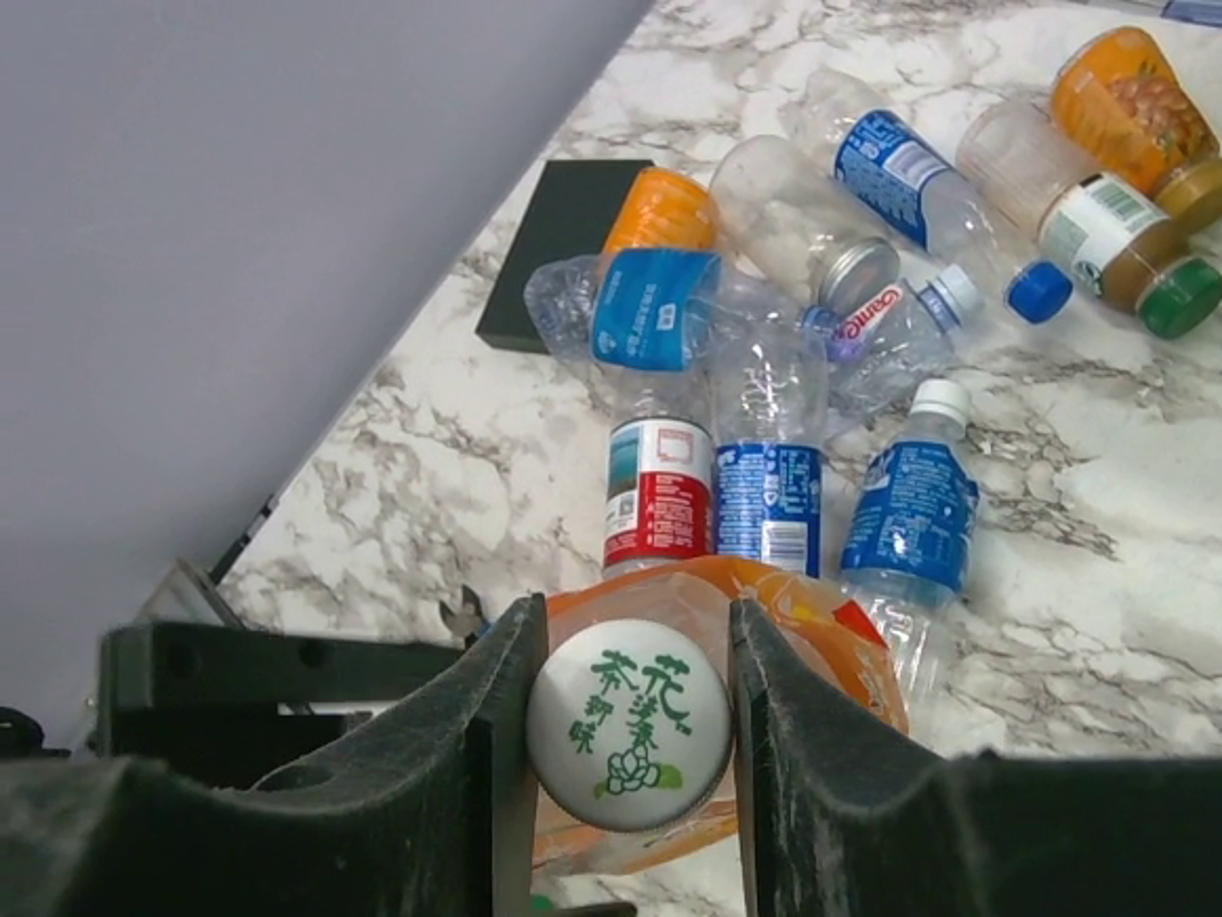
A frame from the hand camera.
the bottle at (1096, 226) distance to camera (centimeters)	43.4
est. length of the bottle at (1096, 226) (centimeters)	17.4
